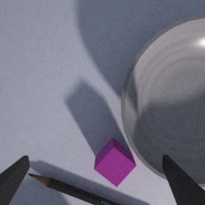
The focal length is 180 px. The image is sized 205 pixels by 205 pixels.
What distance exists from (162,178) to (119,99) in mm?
90

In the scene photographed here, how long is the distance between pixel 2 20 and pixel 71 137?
118mm

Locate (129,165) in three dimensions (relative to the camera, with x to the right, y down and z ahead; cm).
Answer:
(2.3, 5.2, 15.2)

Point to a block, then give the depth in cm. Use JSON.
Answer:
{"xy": [114, 162], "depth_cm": 15.2}

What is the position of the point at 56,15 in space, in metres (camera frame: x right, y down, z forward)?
(-0.040, -0.075, 0.161)

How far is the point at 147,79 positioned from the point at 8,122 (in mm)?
133

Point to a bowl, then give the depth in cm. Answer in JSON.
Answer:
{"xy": [191, 99], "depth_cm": 16.6}

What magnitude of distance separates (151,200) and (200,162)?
63 mm

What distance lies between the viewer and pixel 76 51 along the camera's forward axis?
0.165 m

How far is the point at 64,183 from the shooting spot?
17.6cm

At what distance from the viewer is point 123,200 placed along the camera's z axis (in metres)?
0.184

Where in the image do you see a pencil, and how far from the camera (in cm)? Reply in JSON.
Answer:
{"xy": [72, 191], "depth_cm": 17.3}

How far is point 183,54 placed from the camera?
157 mm

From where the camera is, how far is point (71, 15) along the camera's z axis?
161 millimetres

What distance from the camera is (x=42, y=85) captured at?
0.169 metres

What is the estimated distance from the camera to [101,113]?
0.172 m

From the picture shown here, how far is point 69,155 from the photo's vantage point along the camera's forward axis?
0.178 m
